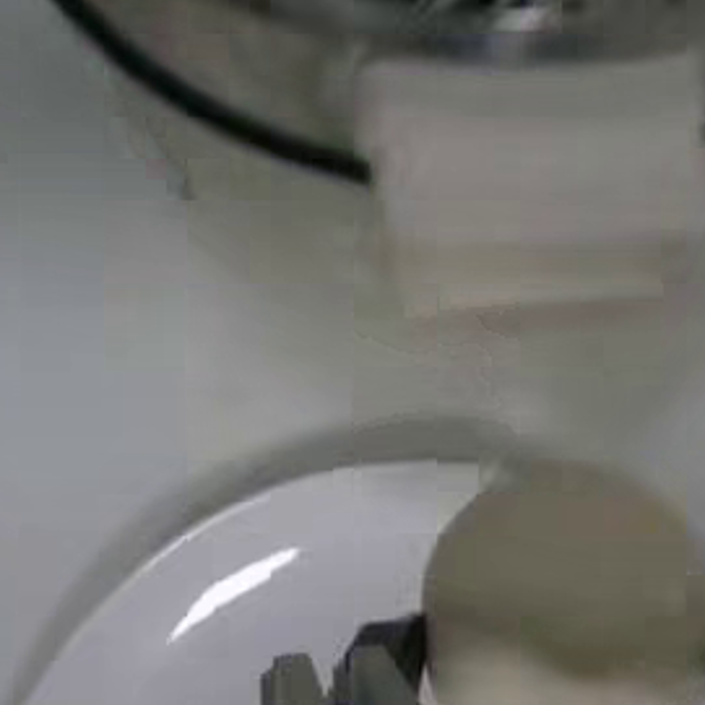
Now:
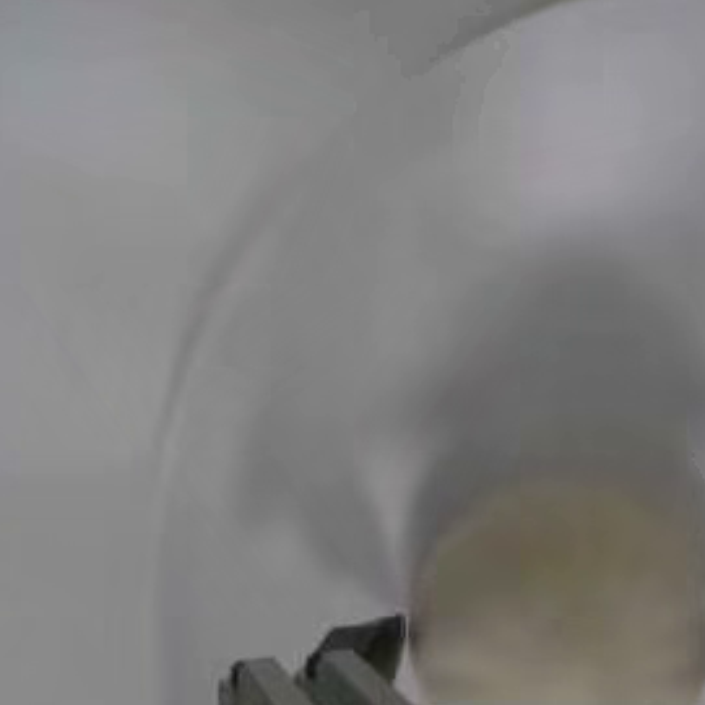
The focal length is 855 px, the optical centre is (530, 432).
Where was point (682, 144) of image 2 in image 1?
[330, 566]
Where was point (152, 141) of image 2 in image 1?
out of view
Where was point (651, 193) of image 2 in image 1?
[313, 601]
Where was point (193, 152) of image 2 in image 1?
out of view
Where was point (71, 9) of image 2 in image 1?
out of view
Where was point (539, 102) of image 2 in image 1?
[227, 555]
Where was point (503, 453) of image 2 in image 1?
out of view
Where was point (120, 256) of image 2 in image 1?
out of view
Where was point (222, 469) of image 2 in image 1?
out of view
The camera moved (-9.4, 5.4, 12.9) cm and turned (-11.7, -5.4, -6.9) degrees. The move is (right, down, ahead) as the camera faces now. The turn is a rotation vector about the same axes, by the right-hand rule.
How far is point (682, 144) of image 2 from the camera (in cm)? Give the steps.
Same point in image 1: (330, 566)
Lens distortion: small
With the camera's turn undone = (330, 566) rotated by (11.7, 5.4, 6.9) degrees = (411, 370)
Shift in x = 411 - 682 = -271 px
Pixels from centre = 411 - 530 = -119 px
Depth = (focal length * move right - pixels from centre * move ahead) / shift = (855 * (-9.4) - (-119) * 12.9) / (-271) = (-8037 - (-1535.1)) / (-271) = -6501.9 / (-271) = 24.0 cm
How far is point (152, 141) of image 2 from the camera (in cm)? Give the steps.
Same point in image 1: out of view, so can't triangulate
Depth ~ 24.4 cm
